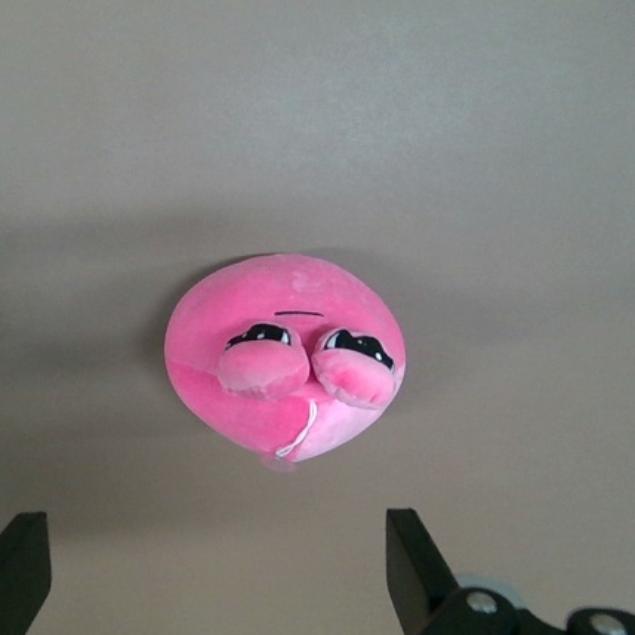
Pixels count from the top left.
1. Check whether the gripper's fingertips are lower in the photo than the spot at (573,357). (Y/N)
Y.
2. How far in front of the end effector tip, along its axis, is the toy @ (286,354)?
Around 169 millimetres to go.
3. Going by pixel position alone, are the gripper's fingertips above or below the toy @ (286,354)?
In the photo, the gripper's fingertips are below the toy @ (286,354).
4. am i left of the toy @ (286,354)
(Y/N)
Y
